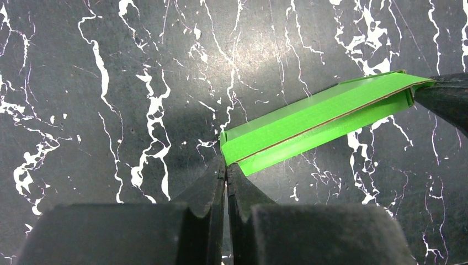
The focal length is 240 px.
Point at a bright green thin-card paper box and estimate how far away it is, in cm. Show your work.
Pixel: (296, 128)
Edges: (224, 158), (419, 77)
Span in pixels = sqrt((419 - 224)^2 + (158 - 77)^2) = 211 px
Physical span: about 12.3 cm
Depth = focal length * physical span / span in pixels = 240 * 12.3 / 211 = 14.0 cm
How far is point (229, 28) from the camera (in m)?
0.216
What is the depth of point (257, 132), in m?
0.147
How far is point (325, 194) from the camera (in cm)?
25.0
